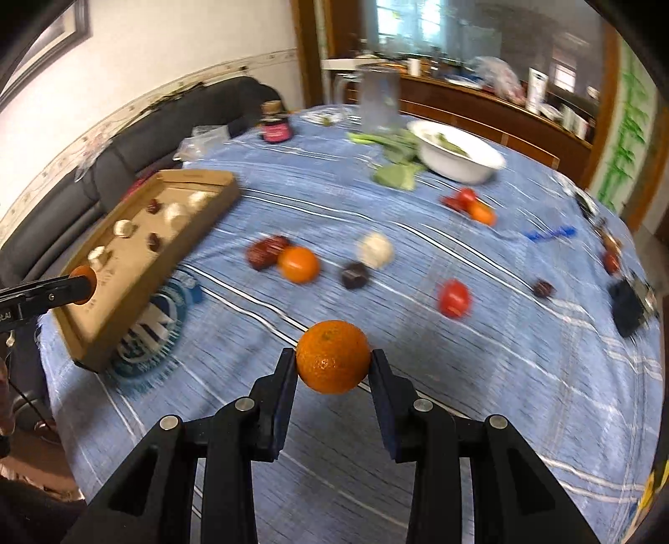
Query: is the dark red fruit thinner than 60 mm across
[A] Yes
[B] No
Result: [A] Yes
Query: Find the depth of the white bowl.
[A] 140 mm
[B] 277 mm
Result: [B] 277 mm
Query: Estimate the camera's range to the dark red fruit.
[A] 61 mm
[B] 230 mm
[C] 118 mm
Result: [B] 230 mm
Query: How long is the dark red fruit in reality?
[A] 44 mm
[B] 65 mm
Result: [A] 44 mm
